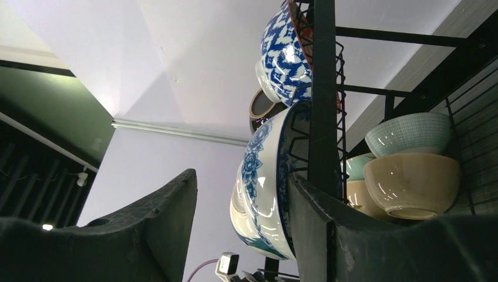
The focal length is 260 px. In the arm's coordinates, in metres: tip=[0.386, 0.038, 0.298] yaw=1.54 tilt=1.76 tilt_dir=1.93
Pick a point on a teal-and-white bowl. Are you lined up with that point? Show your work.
Teal-and-white bowl: pixel (416, 132)
Going straight down, the gripper lands at: (257, 178)
Error right in the picture ≈ 0.132 m
Error up in the picture ≈ 0.163 m
Picture right, in the arm's axes = (cos(yaw), sin(yaw)) = (cos(1.54), sin(1.54)) = (0.031, 1.000)
Picture up, in the arm's axes = (-sin(yaw), cos(yaw)) = (-1.000, 0.031)
Move = error right · picture right + error up · picture up = 0.132 · (0.031, 1.000) + 0.163 · (-1.000, 0.031) = (-0.159, 0.137) m
Target = tip + move = (0.386, 0.038) + (-0.159, 0.137) = (0.227, 0.175) m
Distance to move = √((-0.159)² + 0.137²) = 0.210 m
Lined up (within 0.02 m)? 0.210 ≥ 0.02, so no
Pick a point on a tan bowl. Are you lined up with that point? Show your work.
Tan bowl: pixel (412, 180)
Going straight down, the gripper lands at: (257, 178)
Error right in the picture ≈ 0.065 m
Error up in the picture ≈ 0.160 m
Picture right, in the arm's axes = (cos(yaw), sin(yaw)) = (cos(1.54), sin(1.54)) = (0.031, 1.000)
Picture up, in the arm's axes = (-sin(yaw), cos(yaw)) = (-1.000, 0.031)
Move = error right · picture right + error up · picture up = 0.065 · (0.031, 1.000) + 0.160 · (-1.000, 0.031) = (-0.158, 0.070) m
Target = tip + move = (0.386, 0.038) + (-0.158, 0.070) = (0.228, 0.108) m
Distance to move = √((-0.158)² + 0.070²) = 0.173 m
Lined up (within 0.02 m)? 0.173 ≥ 0.02, so no
